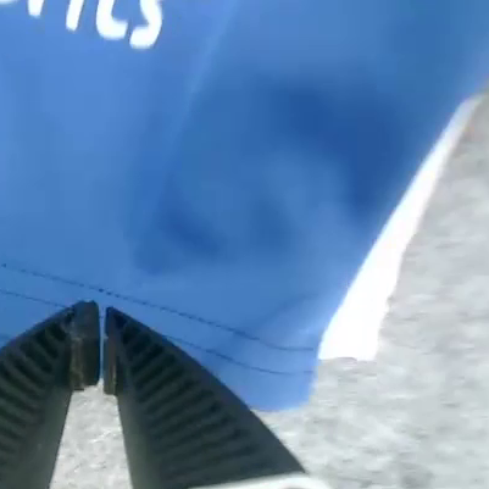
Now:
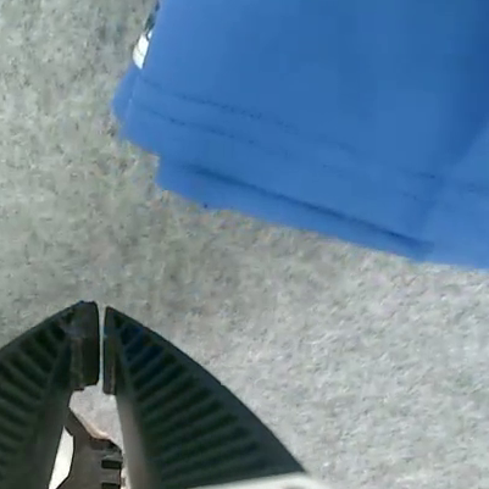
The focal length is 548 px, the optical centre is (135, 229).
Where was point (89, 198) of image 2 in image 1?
out of view
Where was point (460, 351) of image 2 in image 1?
hidden
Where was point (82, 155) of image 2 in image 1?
out of view
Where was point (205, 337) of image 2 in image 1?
out of view
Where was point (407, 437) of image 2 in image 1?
out of view
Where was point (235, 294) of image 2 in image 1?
hidden
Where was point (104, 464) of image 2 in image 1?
out of view
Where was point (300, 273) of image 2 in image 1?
hidden
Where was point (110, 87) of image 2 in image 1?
out of view
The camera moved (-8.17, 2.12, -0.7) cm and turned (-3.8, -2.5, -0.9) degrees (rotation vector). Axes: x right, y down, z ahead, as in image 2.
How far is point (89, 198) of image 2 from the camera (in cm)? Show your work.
Same point in image 1: out of view, so can't triangulate
Estimated depth ≈ 20.4 cm
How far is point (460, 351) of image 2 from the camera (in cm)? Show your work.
Same point in image 1: hidden, so can't triangulate
Estimated depth ≈ 22.7 cm
